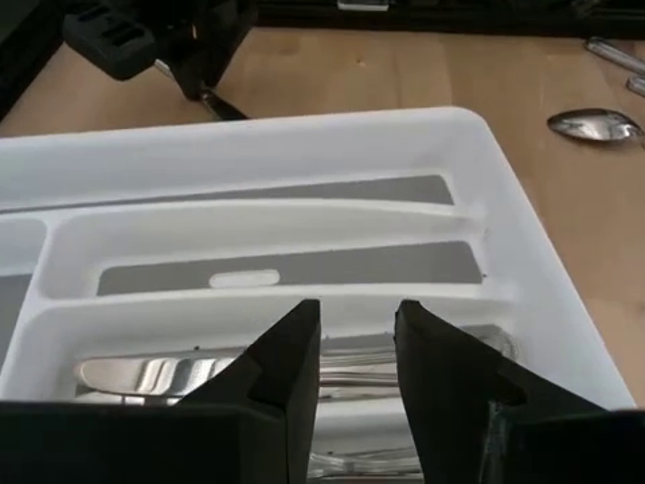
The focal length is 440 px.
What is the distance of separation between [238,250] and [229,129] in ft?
0.26

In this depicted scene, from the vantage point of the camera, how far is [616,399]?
0.19 m

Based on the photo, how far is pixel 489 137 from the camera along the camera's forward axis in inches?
10.93

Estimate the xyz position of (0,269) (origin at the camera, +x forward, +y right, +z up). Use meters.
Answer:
(0.259, -0.200, -0.017)

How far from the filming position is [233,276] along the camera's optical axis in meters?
0.27

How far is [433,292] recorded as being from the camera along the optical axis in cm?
23.8

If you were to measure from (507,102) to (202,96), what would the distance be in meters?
0.26

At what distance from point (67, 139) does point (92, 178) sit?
30 mm

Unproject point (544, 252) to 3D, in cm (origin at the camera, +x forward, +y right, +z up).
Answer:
(22.8, 11.5, -0.5)

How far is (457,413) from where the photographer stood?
0.07 meters

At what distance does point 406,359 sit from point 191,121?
0.32 m

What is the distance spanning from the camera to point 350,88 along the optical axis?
0.39 meters

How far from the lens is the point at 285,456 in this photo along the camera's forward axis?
6.1 cm

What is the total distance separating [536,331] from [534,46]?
32.8 cm

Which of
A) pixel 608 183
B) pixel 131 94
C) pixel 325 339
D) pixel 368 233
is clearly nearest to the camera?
pixel 325 339

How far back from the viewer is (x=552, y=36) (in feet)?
1.45

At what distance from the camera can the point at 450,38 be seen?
17.42 inches

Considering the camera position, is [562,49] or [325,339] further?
[562,49]

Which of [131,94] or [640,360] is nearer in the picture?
[640,360]

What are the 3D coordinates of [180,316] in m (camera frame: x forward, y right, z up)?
(0.221, -0.073, -0.039)

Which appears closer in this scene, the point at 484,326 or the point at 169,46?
the point at 484,326

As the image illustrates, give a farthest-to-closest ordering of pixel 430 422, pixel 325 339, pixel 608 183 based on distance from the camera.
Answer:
pixel 608 183 → pixel 325 339 → pixel 430 422
